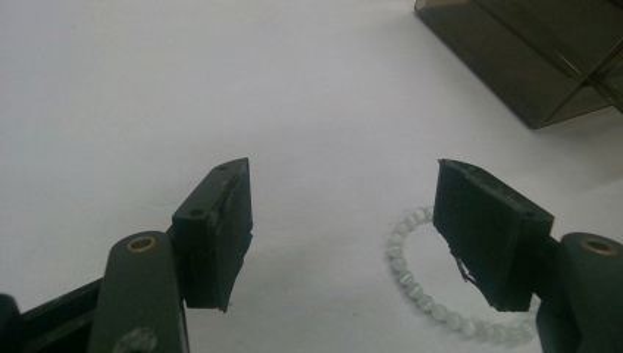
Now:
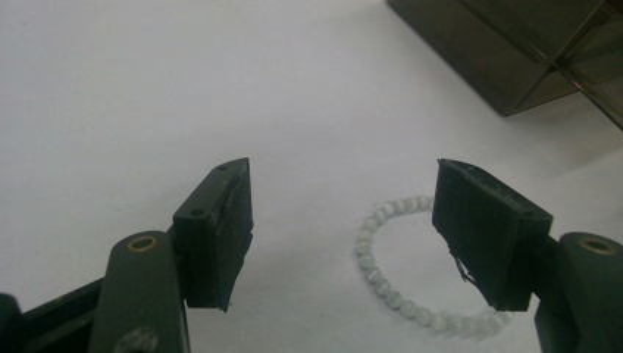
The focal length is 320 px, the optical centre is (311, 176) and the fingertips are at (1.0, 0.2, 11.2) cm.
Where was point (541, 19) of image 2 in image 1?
[575, 35]
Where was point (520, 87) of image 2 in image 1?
[552, 100]
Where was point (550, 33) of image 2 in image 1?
[584, 48]
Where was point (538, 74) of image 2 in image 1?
[570, 88]
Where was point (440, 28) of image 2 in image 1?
[469, 40]
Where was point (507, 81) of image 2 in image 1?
[538, 94]
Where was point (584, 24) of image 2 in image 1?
[621, 40]
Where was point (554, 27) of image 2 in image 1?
[589, 42]
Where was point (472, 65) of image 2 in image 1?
[501, 77]
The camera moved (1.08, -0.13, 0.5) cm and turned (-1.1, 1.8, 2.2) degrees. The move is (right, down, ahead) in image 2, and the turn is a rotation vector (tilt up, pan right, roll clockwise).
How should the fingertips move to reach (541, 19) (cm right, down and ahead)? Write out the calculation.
Match in image 1: (575, 35)
Lens distortion: small
Corrected for the turn = (575, 35) rotated by (1.1, -1.8, -2.2) degrees = (555, 21)
Shift in x = 555 − 541 = 14 px
Pixels from centre = 555 − 311 = 244 px
Depth = (focal length × move right − pixels from centre × move ahead) ÷ shift = (320 × 1.08 − 244 × 0.5) ÷ 14 = (345.6 − 122) ÷ 14 = 223.6 ÷ 14 = 16.0 cm
Right of the camera = (x − centre x) × depth ÷ focal length = (541 − 311) × 16.0 ÷ 320 = 11.5 cm
Down from the camera = (y − centre y) × depth ÷ focal length = (19 − 176) × 16.0 ÷ 320 = -7.8 cm
From the fingertips = (right, down, depth) − fingertips = (11.5, -7.8, 16.0) − (1.0, 0.2, 11.2) = (10.5, -8.0, 4.8) cm
Would the fingertips close on that exact spot? no
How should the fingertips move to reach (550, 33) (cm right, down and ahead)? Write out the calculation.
Match in image 1: (584, 48)
Lens distortion: small
Corrected for the turn = (584, 48) rotated by (1.1, -1.8, -2.2) degrees = (564, 34)
Shift in x = 564 − 550 = 14 px
Pixels from centre = 564 − 311 = 253 px
Depth = (focal length × move right − pixels from centre × move ahead) ÷ shift = (320 × 1.08 − 253 × 0.5) ÷ 14 = (345.6 − 126.5) ÷ 14 = 219.1 ÷ 14 = 15.7 cm
Right of the camera = (x − centre x) × depth ÷ focal length = (550 − 311) × 15.7 ÷ 320 = 11.7 cm
Down from the camera = (y − centre y) × depth ÷ focal length = (33 − 176) × 15.7 ÷ 320 = -7.0 cm
From the fingertips = (right, down, depth) − fingertips = (11.7, -7.0, 15.7) − (1.0, 0.2, 11.2) = (10.7, -7.2, 4.5) cm
Would the fingertips close on that exact spot? no
